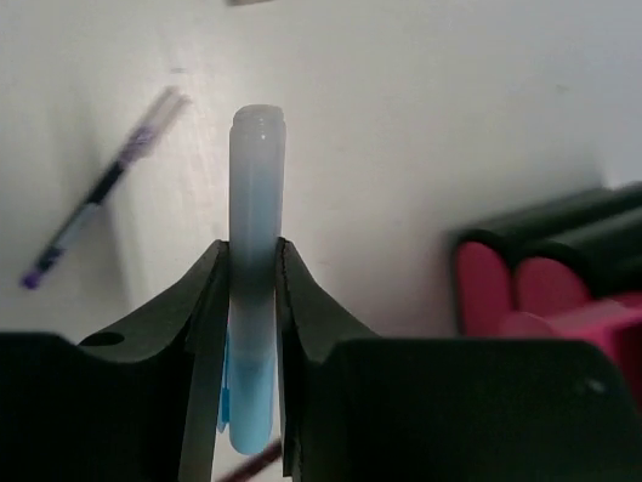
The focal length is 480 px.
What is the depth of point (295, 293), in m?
0.100
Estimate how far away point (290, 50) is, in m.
0.314
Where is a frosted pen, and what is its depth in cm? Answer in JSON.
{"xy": [169, 105], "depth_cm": 28.8}
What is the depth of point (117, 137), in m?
0.279
